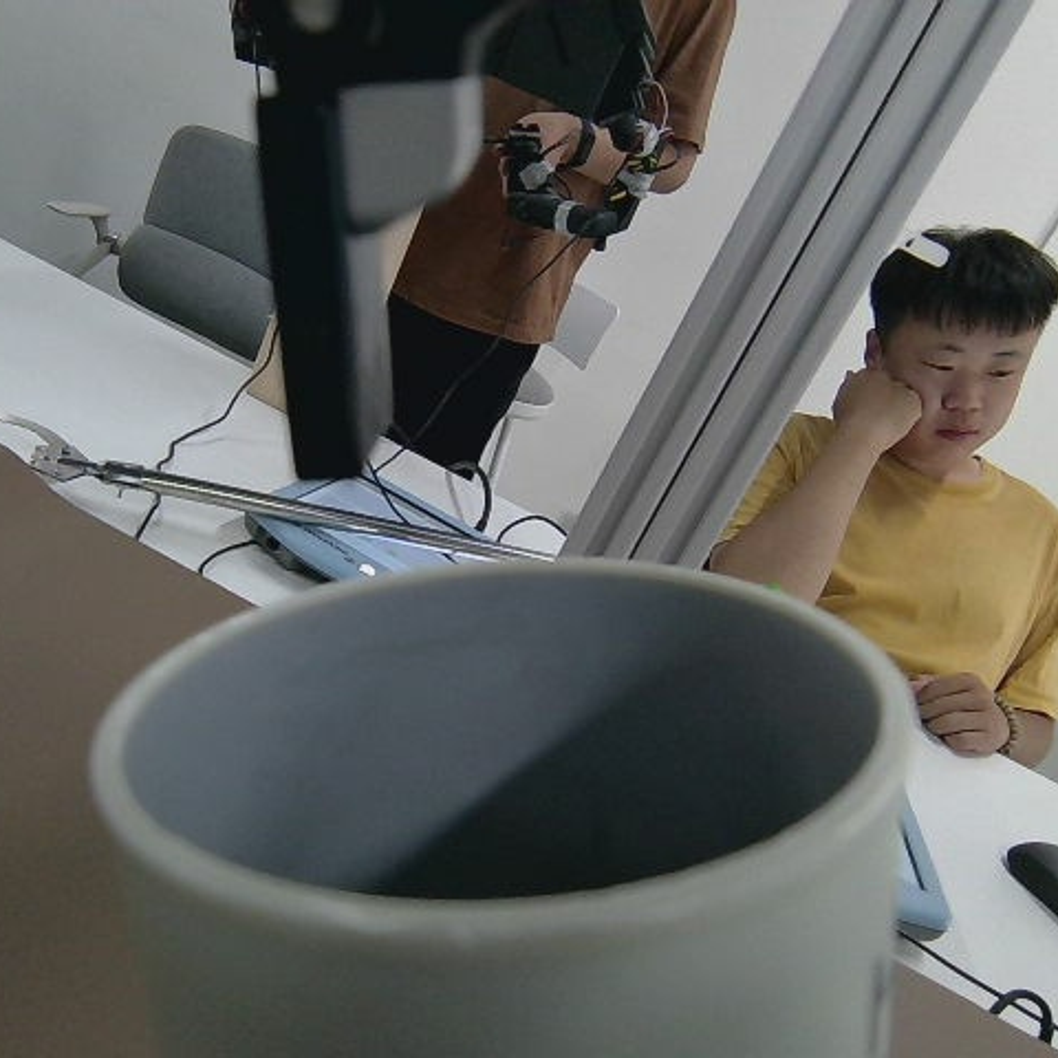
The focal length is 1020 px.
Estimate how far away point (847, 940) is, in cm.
9.1
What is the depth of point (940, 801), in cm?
98.8
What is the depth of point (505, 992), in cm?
7.7
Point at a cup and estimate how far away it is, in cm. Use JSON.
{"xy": [512, 810], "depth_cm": 15.4}
